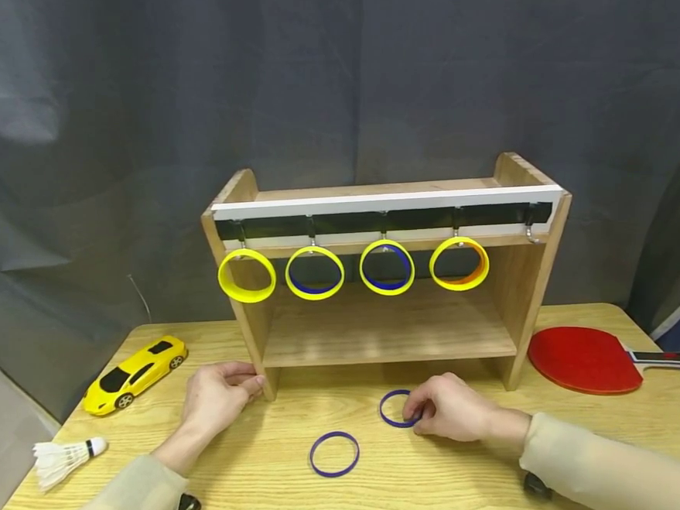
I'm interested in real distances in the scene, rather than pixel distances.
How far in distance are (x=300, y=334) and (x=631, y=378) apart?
1.714ft

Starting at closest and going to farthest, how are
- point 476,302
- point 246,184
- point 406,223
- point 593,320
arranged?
1. point 406,223
2. point 246,184
3. point 476,302
4. point 593,320

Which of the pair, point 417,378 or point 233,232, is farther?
point 417,378

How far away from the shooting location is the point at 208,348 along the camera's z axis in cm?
74.7

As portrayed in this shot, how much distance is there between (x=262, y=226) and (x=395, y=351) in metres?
0.291

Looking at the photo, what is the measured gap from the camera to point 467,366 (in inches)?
25.13

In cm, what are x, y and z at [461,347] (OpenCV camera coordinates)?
(17.8, 15.1, 54.9)

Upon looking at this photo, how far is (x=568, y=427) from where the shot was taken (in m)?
0.396

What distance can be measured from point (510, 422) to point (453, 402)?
6.8cm

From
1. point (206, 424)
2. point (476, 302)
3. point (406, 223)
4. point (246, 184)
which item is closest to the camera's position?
point (406, 223)

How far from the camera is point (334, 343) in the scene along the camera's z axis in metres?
0.584

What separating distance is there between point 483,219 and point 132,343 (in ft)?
2.362

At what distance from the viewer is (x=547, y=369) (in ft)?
2.016

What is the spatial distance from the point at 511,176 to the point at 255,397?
20.81 inches

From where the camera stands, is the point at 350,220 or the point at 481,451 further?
the point at 481,451

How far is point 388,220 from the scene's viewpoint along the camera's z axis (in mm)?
406

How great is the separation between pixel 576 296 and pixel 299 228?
1.875 feet

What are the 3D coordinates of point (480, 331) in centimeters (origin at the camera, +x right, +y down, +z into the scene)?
(21.3, 12.9, 56.7)

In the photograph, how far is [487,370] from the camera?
2.054 feet

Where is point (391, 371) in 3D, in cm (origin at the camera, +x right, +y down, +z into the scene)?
(8.8, 22.1, 64.6)

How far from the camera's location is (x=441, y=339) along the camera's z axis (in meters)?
0.563

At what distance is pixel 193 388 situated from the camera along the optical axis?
516 mm
